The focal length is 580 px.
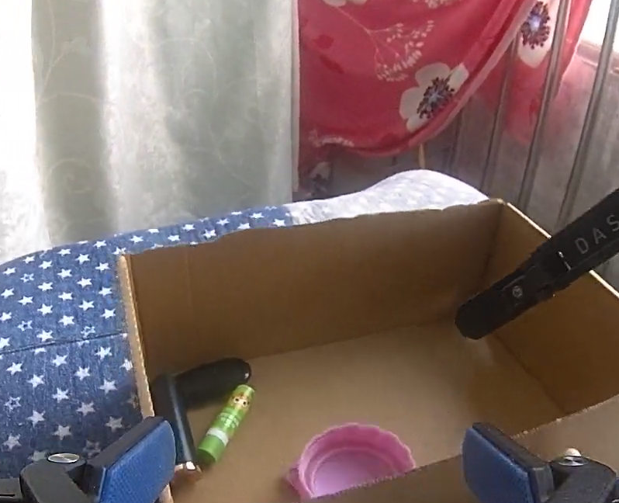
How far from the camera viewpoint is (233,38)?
44.13 inches

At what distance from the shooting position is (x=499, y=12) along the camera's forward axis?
1224 mm

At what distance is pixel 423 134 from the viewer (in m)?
1.459

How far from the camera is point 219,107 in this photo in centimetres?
118.1

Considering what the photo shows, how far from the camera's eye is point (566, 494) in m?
0.082

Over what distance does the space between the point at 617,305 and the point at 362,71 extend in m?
1.217

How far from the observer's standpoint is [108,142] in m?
0.974

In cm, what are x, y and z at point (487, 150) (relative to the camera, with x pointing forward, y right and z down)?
(152.2, 48.2, -27.8)

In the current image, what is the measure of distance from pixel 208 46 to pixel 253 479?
3.130 feet

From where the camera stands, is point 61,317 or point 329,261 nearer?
point 329,261

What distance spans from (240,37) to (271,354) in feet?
2.833

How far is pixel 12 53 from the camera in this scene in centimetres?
52.6

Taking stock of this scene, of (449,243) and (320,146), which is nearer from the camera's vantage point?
(449,243)

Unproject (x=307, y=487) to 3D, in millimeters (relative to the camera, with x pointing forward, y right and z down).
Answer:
(326, -1, 139)

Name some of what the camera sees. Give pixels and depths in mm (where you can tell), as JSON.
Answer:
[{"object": "green glue stick", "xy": [229, 423], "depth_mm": 363}, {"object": "black cylinder", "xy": [182, 423]}, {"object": "pale curtain", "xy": [163, 15], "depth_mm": 1008}, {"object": "open cardboard box", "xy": [589, 318], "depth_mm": 369}, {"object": "star-patterned cushion", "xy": [39, 326], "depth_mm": 455}, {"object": "pink lid", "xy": [353, 470]}]

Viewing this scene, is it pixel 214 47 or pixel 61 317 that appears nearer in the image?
pixel 61 317

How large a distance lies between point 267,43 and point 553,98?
695 millimetres

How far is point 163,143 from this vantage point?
113.2cm
